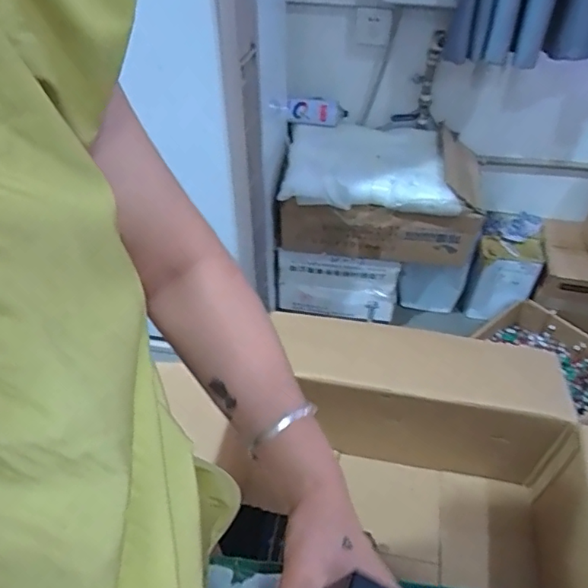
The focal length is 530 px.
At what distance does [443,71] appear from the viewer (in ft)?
5.094

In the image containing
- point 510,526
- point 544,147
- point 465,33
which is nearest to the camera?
point 510,526

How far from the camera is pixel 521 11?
120.0 centimetres

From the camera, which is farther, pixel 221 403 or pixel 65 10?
pixel 221 403

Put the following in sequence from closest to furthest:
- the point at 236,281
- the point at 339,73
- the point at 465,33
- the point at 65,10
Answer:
the point at 65,10, the point at 236,281, the point at 465,33, the point at 339,73

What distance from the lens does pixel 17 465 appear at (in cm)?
16.0

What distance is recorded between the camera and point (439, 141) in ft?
4.598

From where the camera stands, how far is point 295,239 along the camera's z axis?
4.799 feet

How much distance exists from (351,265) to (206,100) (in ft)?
2.173

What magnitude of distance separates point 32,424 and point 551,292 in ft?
5.296

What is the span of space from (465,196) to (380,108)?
38.8 cm

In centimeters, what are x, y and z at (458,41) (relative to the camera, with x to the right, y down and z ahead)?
(38.6, -59.2, 122.1)

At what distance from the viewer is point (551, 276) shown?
149.8cm

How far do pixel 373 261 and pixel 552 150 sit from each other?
0.618 metres

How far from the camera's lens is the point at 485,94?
1.476m

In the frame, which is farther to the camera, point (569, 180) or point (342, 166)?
point (569, 180)

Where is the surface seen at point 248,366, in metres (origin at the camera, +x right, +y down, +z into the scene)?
(-0.031, 0.049, 0.362)

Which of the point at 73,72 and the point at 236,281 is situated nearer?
the point at 73,72

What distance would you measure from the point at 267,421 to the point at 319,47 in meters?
1.200

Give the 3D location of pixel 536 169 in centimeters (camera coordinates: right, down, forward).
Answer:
(71.7, -36.9, 153.7)

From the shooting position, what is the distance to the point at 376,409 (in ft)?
3.057

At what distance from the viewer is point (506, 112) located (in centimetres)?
146.9

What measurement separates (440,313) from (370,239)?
0.451 meters
